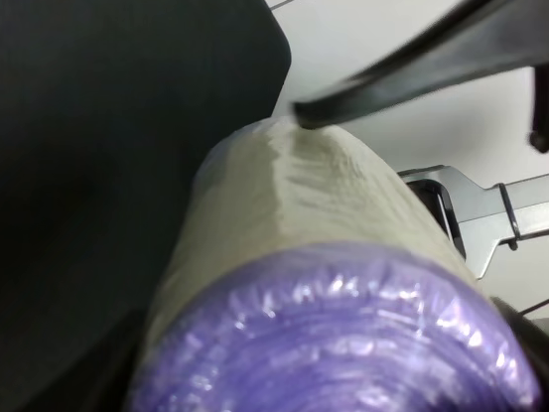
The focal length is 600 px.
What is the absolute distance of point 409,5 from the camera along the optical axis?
2.060 feet

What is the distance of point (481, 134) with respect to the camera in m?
0.669

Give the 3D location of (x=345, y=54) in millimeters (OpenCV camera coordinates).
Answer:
(79, -167, 662)

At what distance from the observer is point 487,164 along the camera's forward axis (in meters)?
0.713

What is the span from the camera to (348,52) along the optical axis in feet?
2.165

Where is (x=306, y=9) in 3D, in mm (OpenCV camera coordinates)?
(34, -212, 650)

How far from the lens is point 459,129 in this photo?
26.27 inches

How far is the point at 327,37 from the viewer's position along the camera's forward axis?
0.659 meters

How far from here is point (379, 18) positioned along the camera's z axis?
0.640 meters

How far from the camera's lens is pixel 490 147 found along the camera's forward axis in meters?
0.691

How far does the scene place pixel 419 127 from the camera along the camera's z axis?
2.202 feet
